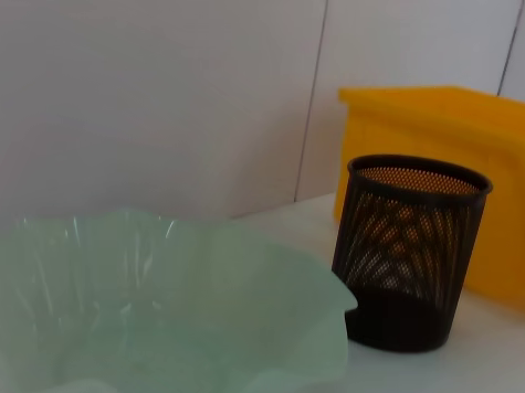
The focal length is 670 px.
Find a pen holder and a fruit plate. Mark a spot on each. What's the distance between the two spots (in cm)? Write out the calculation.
Pen holder: at (408, 258), depth ≈ 38.8 cm
Fruit plate: at (143, 330), depth ≈ 41.0 cm
Offset in the image plane ≈ 15.9 cm
Depth offset = 41.0 − 38.8 = 2.2 cm
Total distance = √(offset in the image plane² + depth offset²) = √(15.9² + 2.2²) = 16.1 cm
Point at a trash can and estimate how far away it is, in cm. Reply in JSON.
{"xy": [453, 139], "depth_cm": 48.0}
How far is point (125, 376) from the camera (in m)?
0.365
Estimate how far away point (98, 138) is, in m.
0.469
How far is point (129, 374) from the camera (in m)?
0.367
